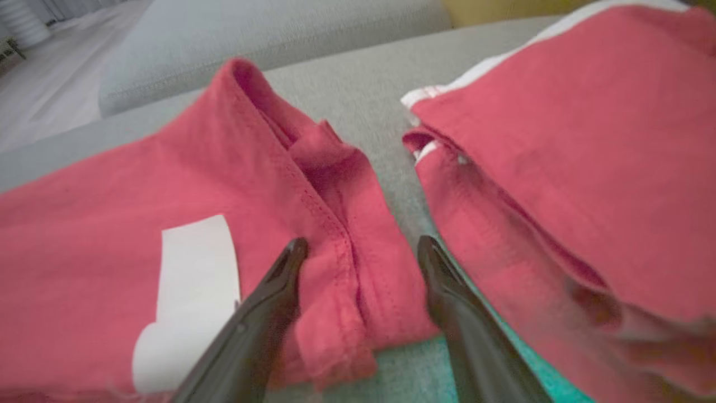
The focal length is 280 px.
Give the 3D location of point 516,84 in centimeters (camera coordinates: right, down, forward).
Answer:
(6.3, -5.6, 10.9)

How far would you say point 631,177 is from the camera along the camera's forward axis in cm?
7.2

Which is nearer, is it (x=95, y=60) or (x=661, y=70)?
(x=661, y=70)

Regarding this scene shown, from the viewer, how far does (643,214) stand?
0.219 feet

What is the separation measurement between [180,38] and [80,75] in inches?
66.15

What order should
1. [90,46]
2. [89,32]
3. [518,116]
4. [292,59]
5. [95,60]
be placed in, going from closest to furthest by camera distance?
[518,116] < [292,59] < [95,60] < [90,46] < [89,32]

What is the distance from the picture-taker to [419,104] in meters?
0.120

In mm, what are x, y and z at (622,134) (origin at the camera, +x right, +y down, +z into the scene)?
(80, -27, 81)

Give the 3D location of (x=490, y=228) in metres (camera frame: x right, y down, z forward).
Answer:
(0.044, 0.002, 0.092)

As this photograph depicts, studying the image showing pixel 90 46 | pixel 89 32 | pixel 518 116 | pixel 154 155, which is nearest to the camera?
pixel 518 116

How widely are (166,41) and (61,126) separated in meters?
1.173

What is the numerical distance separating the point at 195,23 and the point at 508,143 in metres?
0.489

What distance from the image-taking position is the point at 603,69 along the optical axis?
0.321 ft

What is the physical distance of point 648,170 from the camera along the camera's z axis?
7.1 centimetres

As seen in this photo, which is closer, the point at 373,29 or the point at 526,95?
the point at 526,95

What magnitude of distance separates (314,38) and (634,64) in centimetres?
37.0

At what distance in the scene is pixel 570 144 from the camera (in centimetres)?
8.3

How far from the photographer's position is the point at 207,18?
0.388 m

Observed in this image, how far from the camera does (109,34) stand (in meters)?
1.760

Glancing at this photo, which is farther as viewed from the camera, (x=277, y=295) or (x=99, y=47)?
(x=99, y=47)

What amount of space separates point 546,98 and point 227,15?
460 millimetres

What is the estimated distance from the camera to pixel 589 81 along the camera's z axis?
97 mm

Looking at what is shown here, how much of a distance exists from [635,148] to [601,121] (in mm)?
15
